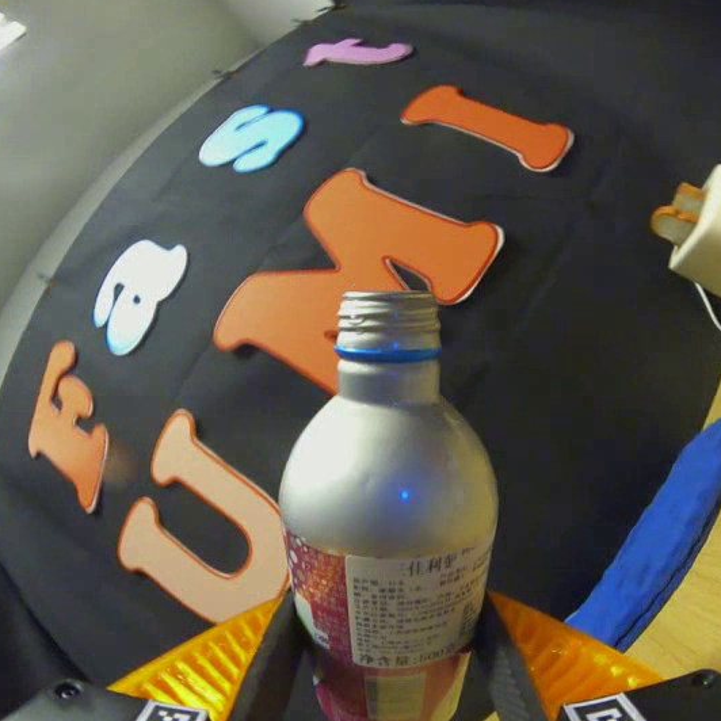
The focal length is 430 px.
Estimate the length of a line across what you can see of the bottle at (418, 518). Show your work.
Physical size ≈ 5.4 cm
Edge pixels: (282, 518), (496, 518)
Size in pixels = 496 - 282 = 214 px
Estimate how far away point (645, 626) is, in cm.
26.2
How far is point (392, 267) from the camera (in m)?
0.52
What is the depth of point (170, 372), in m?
0.57
